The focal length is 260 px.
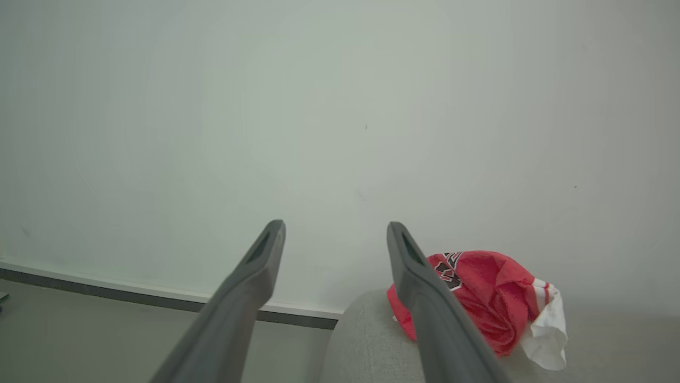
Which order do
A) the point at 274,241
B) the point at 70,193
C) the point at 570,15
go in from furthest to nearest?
1. the point at 70,193
2. the point at 570,15
3. the point at 274,241

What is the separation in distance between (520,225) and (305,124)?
1.976ft

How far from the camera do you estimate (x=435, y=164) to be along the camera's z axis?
24.04 inches

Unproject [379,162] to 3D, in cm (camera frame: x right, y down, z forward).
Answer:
(9.4, -11.6, 61.0)

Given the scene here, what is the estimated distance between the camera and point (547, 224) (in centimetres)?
66.4

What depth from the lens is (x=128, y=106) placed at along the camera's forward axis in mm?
563

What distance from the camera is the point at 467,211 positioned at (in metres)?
0.65

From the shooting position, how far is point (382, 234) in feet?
2.22

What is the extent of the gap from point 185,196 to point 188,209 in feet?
0.12

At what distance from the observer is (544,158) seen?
604 mm

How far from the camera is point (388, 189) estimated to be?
63.3 cm

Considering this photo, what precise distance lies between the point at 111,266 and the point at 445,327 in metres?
0.94

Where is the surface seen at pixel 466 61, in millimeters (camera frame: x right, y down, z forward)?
(267, -316, 534)

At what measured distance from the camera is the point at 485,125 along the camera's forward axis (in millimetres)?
579

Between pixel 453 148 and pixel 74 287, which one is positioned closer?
pixel 453 148

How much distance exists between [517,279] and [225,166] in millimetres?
600

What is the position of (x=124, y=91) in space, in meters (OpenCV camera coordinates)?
(-0.474, -0.264, 0.552)

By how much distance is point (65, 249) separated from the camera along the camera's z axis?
68.9cm

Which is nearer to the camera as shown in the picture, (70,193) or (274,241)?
(274,241)

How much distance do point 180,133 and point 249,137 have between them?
157 millimetres

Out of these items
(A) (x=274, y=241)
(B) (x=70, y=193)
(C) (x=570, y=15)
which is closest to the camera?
(A) (x=274, y=241)

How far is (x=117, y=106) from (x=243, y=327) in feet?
2.40
